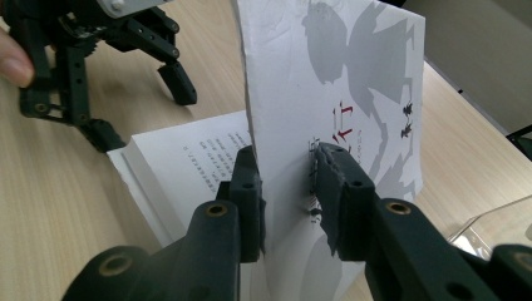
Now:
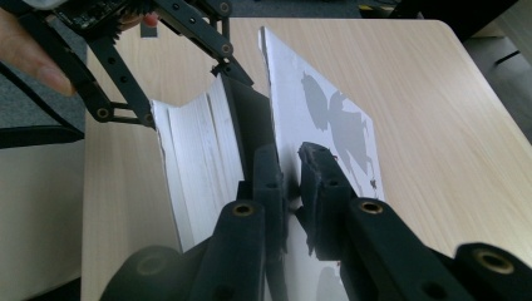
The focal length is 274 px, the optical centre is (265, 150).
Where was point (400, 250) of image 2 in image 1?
on the gripper
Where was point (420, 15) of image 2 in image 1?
hidden
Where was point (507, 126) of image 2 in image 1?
[436, 78]
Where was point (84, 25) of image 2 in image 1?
moved
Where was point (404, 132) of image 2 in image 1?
hidden
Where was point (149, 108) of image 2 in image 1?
moved
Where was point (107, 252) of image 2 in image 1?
[12, 269]
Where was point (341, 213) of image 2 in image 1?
on the gripper
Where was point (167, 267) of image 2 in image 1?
on the gripper
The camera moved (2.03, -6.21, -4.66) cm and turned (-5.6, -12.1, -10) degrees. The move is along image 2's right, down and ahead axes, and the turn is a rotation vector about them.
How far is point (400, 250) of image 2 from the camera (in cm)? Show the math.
Match in image 1: it moves with the camera, so can't triangulate
Depth by eye: about 5.5 cm
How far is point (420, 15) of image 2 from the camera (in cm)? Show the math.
Match in image 1: hidden, so can't triangulate
Depth by eye: about 120.9 cm
